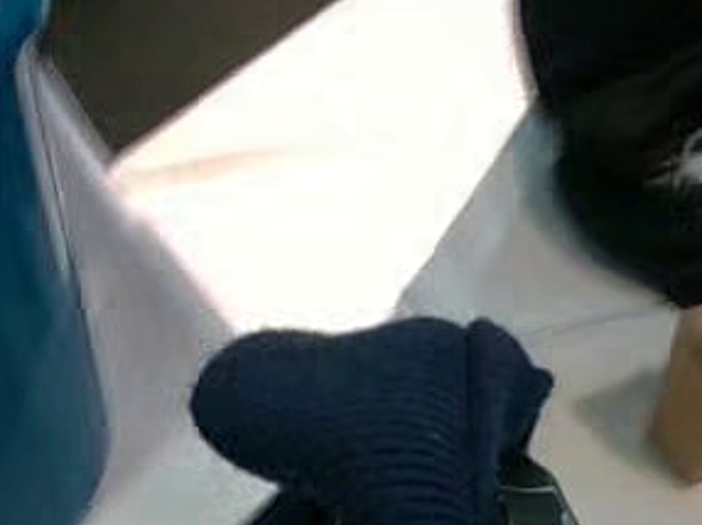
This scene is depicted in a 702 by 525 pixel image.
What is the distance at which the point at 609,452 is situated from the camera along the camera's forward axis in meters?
1.009

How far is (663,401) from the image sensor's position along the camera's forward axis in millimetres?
960

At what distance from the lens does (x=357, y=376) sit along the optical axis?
85 mm

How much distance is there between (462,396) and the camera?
8.4 cm

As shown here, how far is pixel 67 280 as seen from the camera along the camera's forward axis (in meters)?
0.499

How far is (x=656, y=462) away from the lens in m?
0.998

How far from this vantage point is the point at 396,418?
8.0 cm

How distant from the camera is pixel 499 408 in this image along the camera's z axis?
8.5 cm

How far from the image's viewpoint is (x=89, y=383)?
0.537 metres
